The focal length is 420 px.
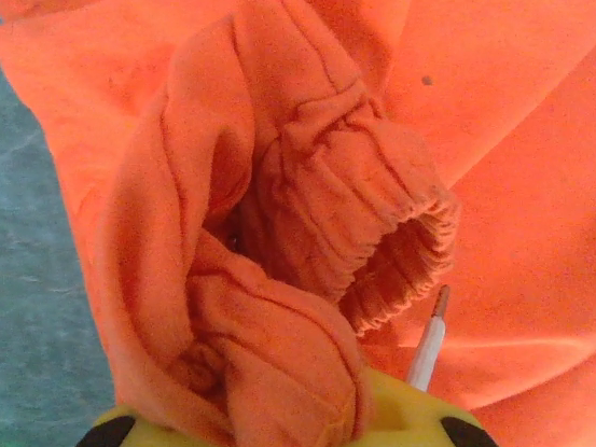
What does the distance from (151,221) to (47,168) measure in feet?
0.755

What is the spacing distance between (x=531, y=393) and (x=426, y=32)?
195mm

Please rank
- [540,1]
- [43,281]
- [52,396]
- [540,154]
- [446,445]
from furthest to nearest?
[52,396], [43,281], [540,154], [540,1], [446,445]

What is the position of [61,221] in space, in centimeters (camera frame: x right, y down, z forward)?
(-15.0, -0.1, 26.2)

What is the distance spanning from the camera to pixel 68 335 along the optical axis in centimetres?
28.5

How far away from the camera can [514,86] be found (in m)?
0.191

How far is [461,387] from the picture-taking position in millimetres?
222

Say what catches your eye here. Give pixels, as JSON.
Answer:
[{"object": "white drawstring", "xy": [428, 350]}]

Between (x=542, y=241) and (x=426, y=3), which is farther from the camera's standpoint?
(x=542, y=241)

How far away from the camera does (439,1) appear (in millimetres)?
182

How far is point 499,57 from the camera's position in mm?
188

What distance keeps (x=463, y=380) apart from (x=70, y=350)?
0.252 meters

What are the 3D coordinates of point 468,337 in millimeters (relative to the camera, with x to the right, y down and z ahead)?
(86, 58, 217)

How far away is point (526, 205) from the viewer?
8.24 inches

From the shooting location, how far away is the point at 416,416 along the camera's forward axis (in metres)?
0.066

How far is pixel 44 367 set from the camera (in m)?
0.296

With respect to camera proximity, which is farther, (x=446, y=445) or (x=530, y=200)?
(x=530, y=200)

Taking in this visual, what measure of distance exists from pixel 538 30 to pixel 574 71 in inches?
1.04
